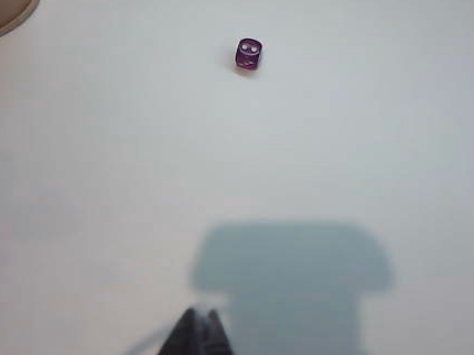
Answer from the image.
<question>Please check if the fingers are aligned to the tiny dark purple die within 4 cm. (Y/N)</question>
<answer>Y</answer>
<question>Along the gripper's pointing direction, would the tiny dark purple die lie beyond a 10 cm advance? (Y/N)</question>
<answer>Y</answer>
